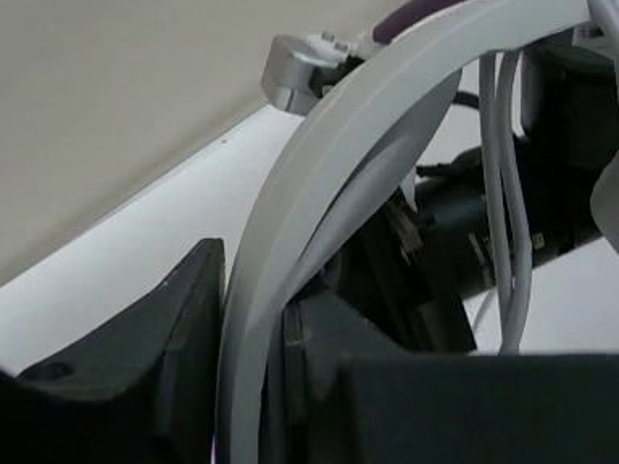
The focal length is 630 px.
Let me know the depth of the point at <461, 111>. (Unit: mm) approximately 770 mm
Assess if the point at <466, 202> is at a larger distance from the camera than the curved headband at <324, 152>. yes
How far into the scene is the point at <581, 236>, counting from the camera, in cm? approximately 26.2 cm
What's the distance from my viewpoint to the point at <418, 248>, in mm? approximately 243 mm
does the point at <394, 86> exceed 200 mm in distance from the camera no
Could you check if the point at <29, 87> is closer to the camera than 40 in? yes
